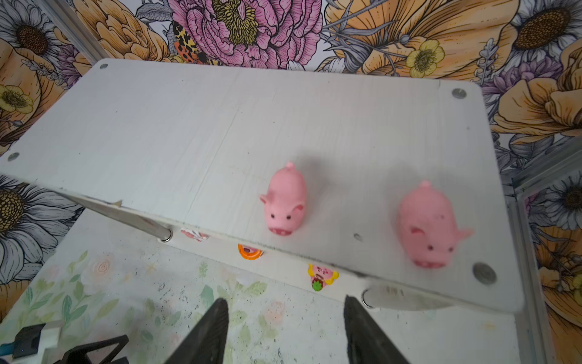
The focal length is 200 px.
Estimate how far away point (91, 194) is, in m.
0.197
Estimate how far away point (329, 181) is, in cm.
17.2
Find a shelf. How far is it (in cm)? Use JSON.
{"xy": [189, 126], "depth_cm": 22.4}
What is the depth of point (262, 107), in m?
0.224
